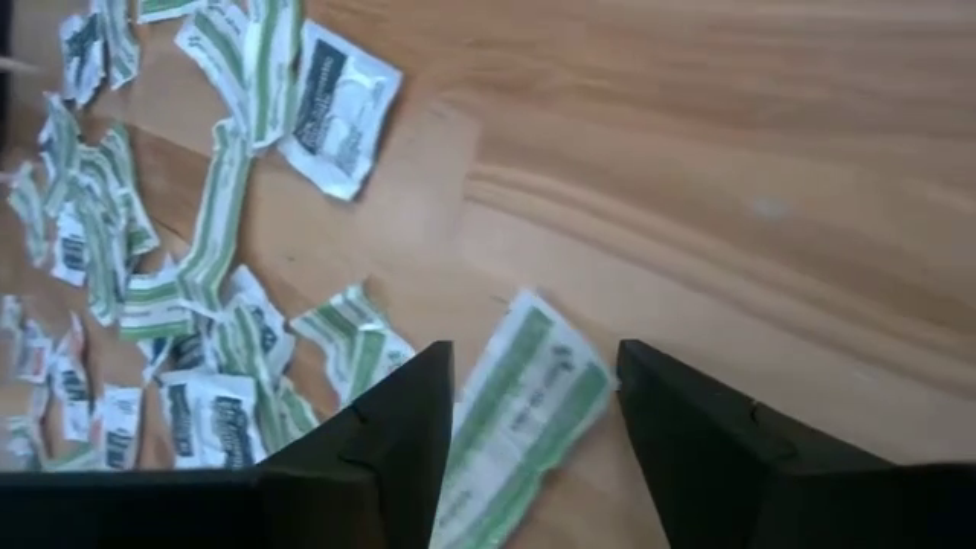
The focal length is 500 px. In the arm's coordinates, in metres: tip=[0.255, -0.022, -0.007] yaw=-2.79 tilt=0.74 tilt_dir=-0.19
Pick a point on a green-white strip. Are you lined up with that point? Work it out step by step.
Green-white strip: at (127, 61)
Going straight down, the gripper lands at: (564, 354)
Offset right in the image ≈ -0.274 m
Offset up in the image ≈ 0.137 m
Image right, in the arm's axes = (cos(yaw), sin(yaw)) = (cos(-2.79), sin(-2.79)) = (-0.939, -0.344)
Image up, in the arm's axes = (-sin(yaw), cos(yaw)) = (0.344, -0.939)
Move = offset right * image right + offset up * image up = -0.274 * (-0.939, -0.344) + 0.137 * (0.344, -0.939) = (0.304, -0.034) m
Target = tip + move = (0.255, -0.022) + (0.304, -0.034) = (0.559, -0.056) m
Distance to move = sqrt(0.304^2 + (-0.034)^2) = 0.306 m
Lined up (within 0.02 m)? 0.306 >= 0.02, so no
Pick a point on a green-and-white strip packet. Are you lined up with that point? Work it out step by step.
Green-and-white strip packet: at (205, 266)
Going straight down, the gripper lands at: (564, 354)
Offset right in the image ≈ -0.166 m
Offset up in the image ≈ 0.021 m
Image right, in the arm's axes = (cos(yaw), sin(yaw)) = (cos(-2.79), sin(-2.79)) = (-0.939, -0.344)
Image up, in the arm's axes = (-sin(yaw), cos(yaw)) = (0.344, -0.939)
Move = offset right * image right + offset up * image up = -0.166 * (-0.939, -0.344) + 0.021 * (0.344, -0.939) = (0.163, 0.037) m
Target = tip + move = (0.255, -0.022) + (0.163, 0.037) = (0.418, 0.015) m
Distance to move = sqrt(0.163^2 + 0.037^2) = 0.167 m
Lined up (within 0.02 m)? 0.167 >= 0.02, so no
